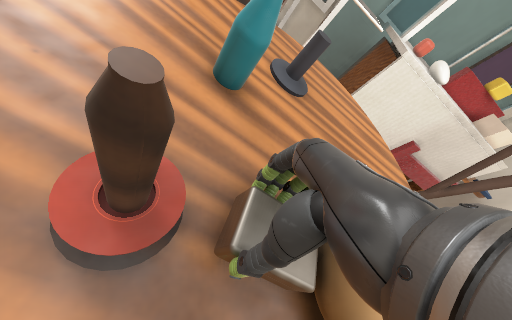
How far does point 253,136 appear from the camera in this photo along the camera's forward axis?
28.8 cm

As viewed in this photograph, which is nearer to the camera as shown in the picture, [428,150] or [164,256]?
[164,256]

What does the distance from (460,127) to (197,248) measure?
184.7 cm

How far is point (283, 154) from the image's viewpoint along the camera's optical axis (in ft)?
0.528

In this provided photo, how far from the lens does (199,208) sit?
19.5cm

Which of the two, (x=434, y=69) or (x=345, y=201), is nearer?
(x=345, y=201)

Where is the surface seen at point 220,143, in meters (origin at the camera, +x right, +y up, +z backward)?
(-0.048, 0.022, -0.248)

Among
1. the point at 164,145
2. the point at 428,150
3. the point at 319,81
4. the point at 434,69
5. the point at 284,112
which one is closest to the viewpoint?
the point at 164,145

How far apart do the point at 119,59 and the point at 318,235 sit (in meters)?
0.101

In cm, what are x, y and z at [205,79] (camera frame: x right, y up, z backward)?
(-7.9, 12.6, -28.7)

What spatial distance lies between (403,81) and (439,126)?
1.558ft

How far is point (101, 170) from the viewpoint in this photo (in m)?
0.076

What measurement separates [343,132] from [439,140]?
1454 mm

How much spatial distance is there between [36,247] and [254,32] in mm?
287

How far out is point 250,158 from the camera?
0.265m

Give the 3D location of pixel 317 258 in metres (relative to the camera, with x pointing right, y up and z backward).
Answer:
(0.068, -0.109, -0.203)

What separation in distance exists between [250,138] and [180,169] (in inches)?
4.64

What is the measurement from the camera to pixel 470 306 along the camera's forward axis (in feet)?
0.131

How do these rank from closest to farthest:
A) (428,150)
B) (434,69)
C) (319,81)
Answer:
(319,81), (434,69), (428,150)

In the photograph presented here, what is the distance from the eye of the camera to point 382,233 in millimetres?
63

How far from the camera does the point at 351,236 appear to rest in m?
0.070

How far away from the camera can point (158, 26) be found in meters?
0.283

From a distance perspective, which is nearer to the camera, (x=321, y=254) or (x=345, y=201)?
(x=345, y=201)
